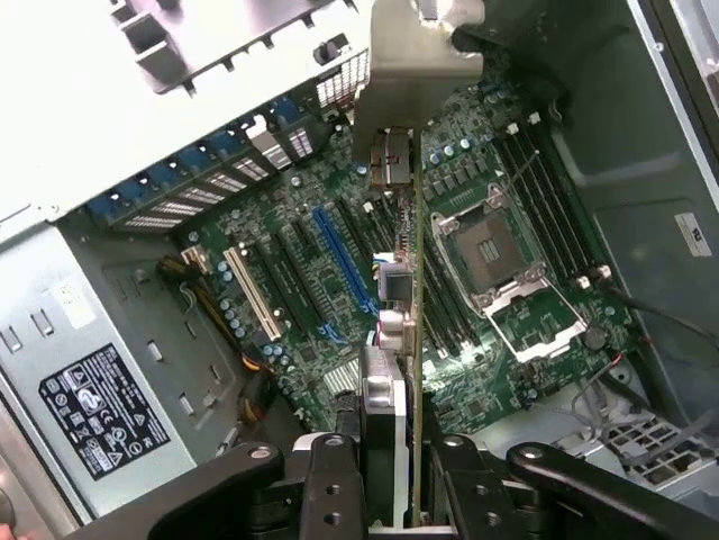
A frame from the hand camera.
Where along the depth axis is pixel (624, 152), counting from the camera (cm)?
Its depth is about 30.3 centimetres.

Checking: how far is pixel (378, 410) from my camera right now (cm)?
It's roughly 11.9 centimetres from the lens.

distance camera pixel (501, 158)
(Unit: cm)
The depth is 37.9 centimetres.

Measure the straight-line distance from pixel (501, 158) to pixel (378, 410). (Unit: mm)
Just about 317 millimetres.

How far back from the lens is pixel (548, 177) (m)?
It's about 0.381 metres away.

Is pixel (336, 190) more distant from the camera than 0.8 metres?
no

